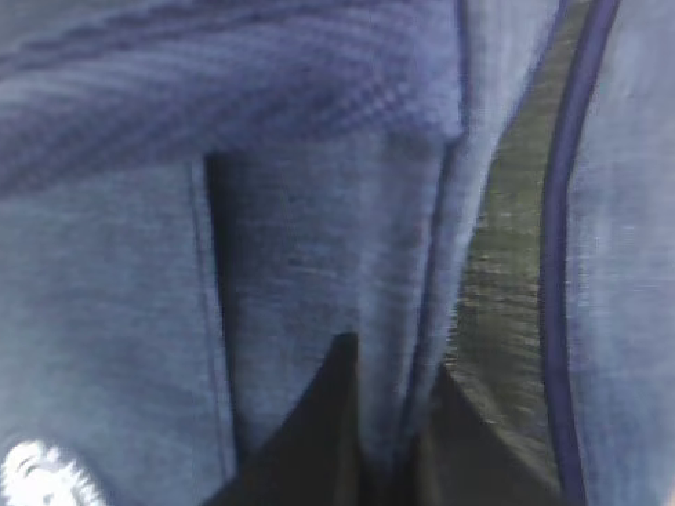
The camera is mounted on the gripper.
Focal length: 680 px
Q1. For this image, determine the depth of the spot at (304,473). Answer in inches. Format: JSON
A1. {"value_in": 3.1}

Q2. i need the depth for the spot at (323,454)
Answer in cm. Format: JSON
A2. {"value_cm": 8.2}

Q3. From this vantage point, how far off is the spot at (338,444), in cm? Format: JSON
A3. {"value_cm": 8.4}

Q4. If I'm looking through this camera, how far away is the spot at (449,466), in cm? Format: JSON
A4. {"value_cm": 7.8}

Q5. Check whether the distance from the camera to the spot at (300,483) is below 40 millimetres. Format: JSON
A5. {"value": false}

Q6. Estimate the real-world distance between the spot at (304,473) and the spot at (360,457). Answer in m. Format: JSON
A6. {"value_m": 0.008}

